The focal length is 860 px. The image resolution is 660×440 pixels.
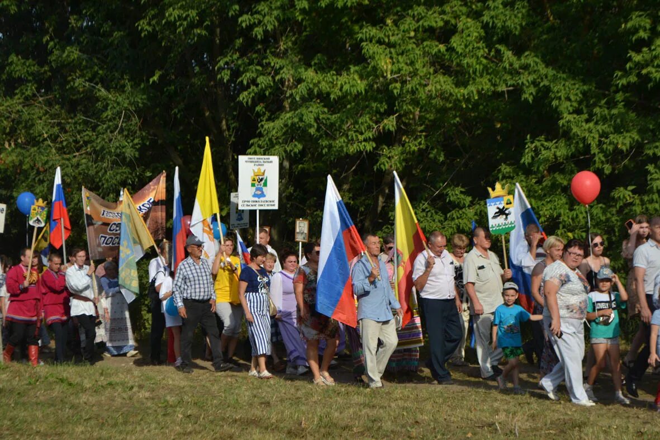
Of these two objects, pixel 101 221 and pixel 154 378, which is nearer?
pixel 154 378

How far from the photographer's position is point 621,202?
45.2 ft

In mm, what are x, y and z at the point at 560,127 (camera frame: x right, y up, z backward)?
(3931, 1574, -14711)

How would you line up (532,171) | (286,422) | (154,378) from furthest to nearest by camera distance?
(532,171) > (154,378) > (286,422)

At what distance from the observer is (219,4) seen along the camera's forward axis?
16922 millimetres

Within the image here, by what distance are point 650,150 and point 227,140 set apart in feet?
31.7

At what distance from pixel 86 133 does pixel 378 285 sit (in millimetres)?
10926

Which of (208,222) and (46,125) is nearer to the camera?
(208,222)

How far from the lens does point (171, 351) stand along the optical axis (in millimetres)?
12602

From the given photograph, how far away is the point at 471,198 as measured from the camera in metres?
16.2

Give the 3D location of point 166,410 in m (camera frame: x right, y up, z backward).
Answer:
(-1.60, -1.86, -8.42)

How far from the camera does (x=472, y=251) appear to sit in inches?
416

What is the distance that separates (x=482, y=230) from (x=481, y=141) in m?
6.86

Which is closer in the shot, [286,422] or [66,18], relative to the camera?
[286,422]

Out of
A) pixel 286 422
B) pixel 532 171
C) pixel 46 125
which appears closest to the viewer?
pixel 286 422

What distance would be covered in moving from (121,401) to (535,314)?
15.9 feet

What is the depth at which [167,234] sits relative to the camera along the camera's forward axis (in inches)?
837

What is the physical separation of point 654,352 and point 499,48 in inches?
334

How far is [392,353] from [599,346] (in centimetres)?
244

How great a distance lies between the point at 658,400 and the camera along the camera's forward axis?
8289 mm

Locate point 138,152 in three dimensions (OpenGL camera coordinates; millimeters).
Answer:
(-4255, 1489, -19125)

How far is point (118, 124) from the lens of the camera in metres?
18.6

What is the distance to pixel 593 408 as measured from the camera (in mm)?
8430
